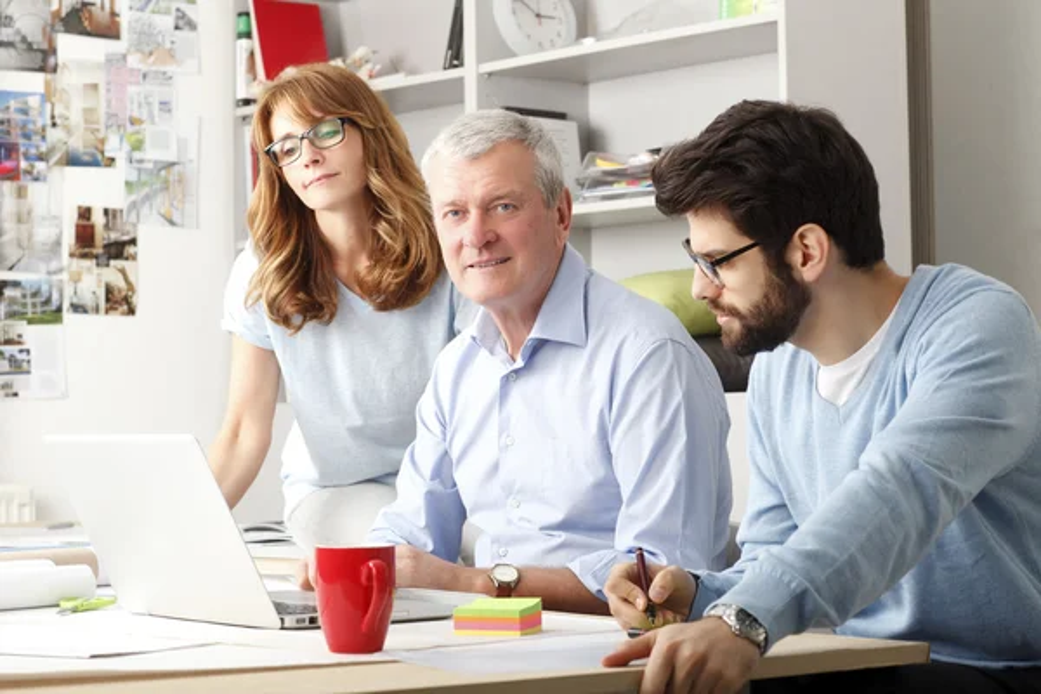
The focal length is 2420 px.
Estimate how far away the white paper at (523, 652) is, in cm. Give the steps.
Endpoints: (398, 657), (615, 648)
True size ≈ 20.1 cm
Size in the image = √((615 − 398)² + (657 − 648)²) = 217 px
Depth = focal length × true size ÷ size in the image = 2420 × 20.1 ÷ 217 = 224.2 cm
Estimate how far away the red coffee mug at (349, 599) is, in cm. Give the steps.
Endpoints: (354, 546), (354, 654)
True size ≈ 10.1 cm
Size in the image = 654 − 546 = 108 px
Depth = focal length × true size ÷ size in the image = 2420 × 10.1 ÷ 108 = 226.3 cm
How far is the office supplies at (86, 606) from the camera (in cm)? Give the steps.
Endpoints: (57, 608), (115, 601)
True size ≈ 6.3 cm
Size in the image = √((115 − 57)² + (608 − 601)²) = 58 px
Depth = focal length × true size ÷ size in the image = 2420 × 6.3 ÷ 58 = 262.9 cm
